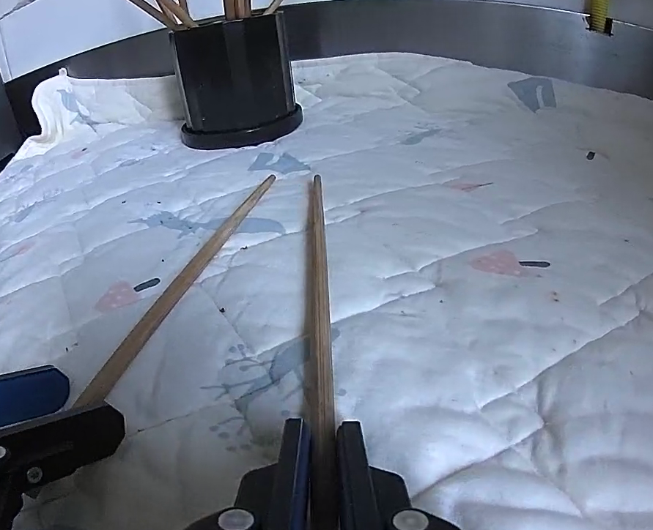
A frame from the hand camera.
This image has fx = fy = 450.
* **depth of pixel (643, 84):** 372 millimeters
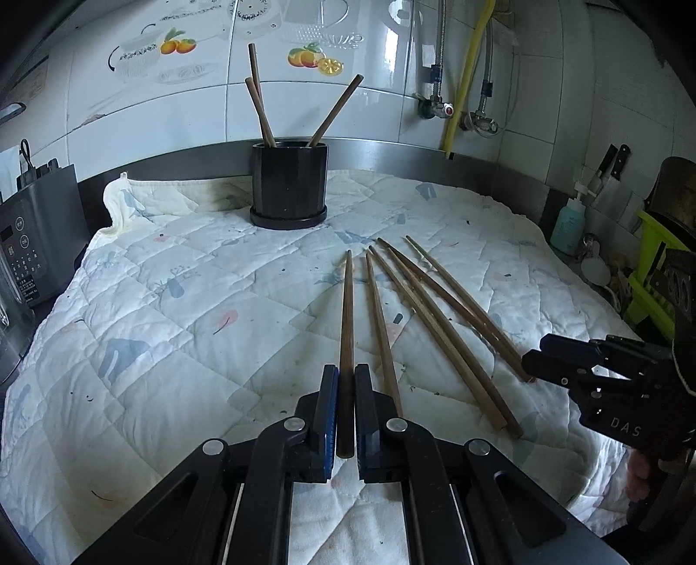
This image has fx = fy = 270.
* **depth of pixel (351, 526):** 93 millimeters
